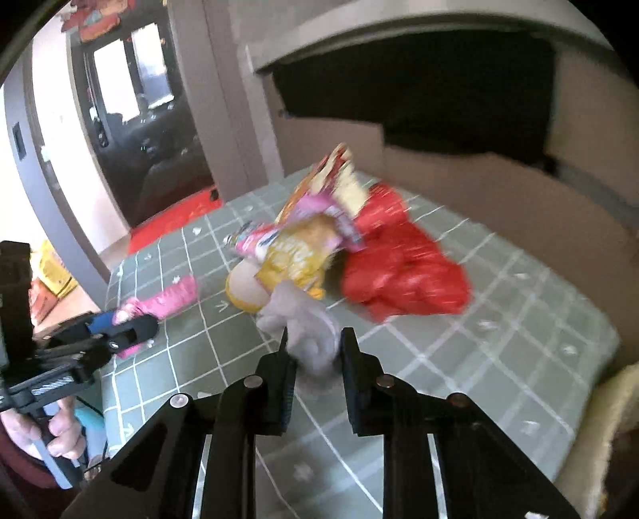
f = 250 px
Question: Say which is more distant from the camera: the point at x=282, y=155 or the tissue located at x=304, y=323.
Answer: point at x=282, y=155

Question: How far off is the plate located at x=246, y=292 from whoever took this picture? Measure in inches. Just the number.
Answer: 9.2

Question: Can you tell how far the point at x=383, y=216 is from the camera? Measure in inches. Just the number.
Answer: 9.9

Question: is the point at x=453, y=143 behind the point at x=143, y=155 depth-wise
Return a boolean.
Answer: false

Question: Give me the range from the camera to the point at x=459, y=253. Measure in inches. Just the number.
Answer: 10.1

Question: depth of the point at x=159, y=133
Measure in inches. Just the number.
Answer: 53.5

